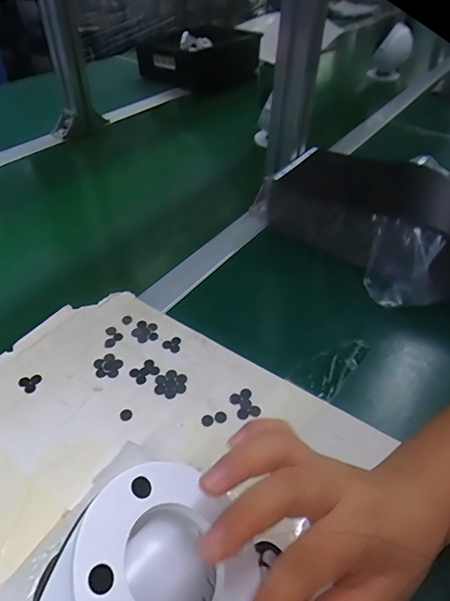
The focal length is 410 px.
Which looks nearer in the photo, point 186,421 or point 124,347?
point 186,421

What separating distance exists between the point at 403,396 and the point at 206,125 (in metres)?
1.456

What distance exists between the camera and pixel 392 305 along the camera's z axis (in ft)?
1.510

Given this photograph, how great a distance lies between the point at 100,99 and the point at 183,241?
3.334 feet

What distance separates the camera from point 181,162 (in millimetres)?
1776

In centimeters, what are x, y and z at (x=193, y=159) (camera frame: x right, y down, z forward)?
(-13.3, -60.1, 175.2)

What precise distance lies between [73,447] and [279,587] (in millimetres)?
224

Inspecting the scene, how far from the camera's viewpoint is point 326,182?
501mm

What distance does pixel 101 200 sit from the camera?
0.921 metres

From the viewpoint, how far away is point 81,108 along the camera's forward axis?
2.535 ft

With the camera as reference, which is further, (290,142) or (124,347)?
(290,142)

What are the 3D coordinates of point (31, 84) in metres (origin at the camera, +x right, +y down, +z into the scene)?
(-0.418, -0.464, 0.885)

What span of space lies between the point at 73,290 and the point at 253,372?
2.890ft

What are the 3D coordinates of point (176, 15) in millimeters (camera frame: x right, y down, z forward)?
(-190, -1119, 1619)

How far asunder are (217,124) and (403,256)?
1.284 meters

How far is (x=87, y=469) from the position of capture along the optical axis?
1.047ft

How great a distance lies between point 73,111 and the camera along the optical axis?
2.521 ft

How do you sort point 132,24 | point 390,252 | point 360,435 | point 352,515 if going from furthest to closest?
point 132,24
point 390,252
point 360,435
point 352,515

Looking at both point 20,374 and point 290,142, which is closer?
point 20,374

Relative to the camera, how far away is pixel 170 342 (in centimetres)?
41.1

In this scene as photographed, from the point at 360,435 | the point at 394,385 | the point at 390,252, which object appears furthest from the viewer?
the point at 390,252

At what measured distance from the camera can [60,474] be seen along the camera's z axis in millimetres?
318

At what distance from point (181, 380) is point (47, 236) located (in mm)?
868
